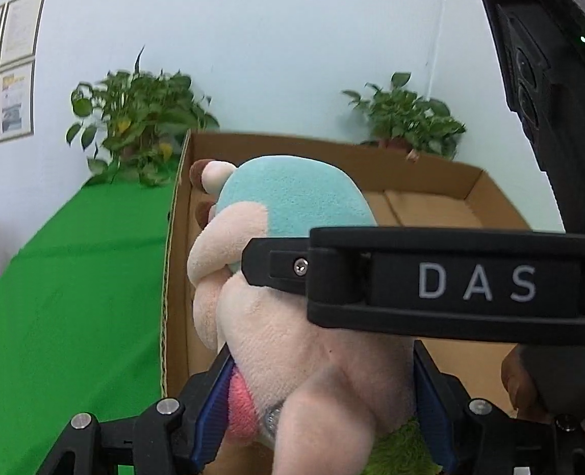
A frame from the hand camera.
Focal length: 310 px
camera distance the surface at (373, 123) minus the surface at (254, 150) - 75.7 centimetres
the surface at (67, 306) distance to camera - 33.2 centimetres
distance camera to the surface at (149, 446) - 5.6 centimetres
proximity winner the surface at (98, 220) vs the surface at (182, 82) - the surface at (98, 220)
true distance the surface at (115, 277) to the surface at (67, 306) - 8.7 centimetres
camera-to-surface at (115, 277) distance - 39.9 centimetres
